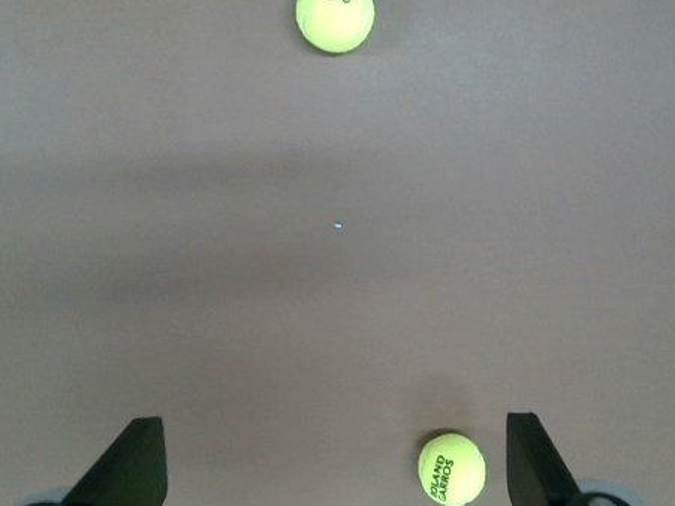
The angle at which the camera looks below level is 76°.
